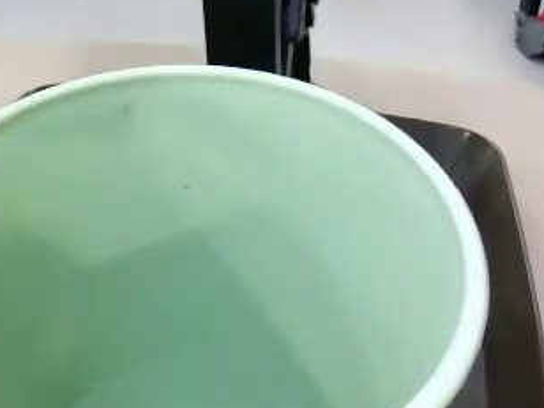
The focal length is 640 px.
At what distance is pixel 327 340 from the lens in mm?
128

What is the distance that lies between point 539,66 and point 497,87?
228.4 centimetres

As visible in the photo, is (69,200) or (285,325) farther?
(285,325)

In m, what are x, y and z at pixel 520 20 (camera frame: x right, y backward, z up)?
(1.104, -2.615, 0.818)

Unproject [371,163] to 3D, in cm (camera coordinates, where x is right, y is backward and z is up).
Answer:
(1.7, -10.5, 0.7)

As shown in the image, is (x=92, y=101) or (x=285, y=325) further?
(x=285, y=325)

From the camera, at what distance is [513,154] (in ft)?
1.331

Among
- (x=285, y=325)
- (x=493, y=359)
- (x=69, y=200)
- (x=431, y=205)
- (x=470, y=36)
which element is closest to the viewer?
(x=431, y=205)

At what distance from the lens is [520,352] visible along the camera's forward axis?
0.851 feet

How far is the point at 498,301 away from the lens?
29.1cm

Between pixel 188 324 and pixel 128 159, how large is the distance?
0.043 metres

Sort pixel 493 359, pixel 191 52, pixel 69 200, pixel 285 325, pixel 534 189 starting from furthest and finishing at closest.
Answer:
1. pixel 191 52
2. pixel 534 189
3. pixel 493 359
4. pixel 285 325
5. pixel 69 200

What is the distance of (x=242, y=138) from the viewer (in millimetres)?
117

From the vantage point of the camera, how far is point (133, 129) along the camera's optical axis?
115 millimetres

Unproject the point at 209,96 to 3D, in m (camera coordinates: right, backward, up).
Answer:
(-0.011, -0.114, 0.020)

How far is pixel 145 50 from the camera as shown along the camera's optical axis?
48.1 cm

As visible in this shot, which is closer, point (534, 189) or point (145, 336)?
point (145, 336)

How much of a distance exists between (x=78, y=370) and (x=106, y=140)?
0.175 ft

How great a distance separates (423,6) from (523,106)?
2608 mm

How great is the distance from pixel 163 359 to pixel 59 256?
0.134ft

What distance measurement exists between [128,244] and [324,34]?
252.1 cm

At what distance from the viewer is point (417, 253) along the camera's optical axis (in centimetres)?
9.9

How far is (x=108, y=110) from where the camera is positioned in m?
0.112
